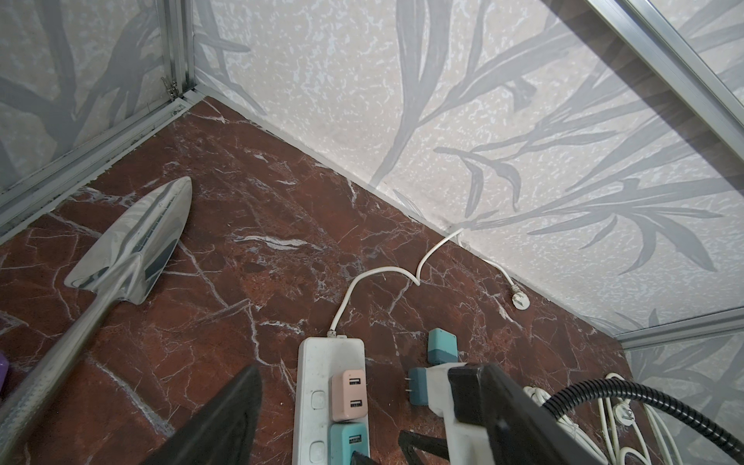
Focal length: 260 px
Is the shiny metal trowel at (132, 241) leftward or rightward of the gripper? left
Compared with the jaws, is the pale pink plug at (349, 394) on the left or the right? left
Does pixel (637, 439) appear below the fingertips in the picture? yes
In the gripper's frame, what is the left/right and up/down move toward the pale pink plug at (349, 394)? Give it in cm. left 2.1 cm, down 16.3 cm
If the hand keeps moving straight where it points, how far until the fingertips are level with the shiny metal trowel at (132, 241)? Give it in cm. approximately 18.9 cm
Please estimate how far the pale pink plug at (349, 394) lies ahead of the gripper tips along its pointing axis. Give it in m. approximately 0.100 m
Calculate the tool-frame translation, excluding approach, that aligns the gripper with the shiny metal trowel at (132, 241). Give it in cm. left 26.1 cm, down 5.1 cm
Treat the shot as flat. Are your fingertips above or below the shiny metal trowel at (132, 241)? below
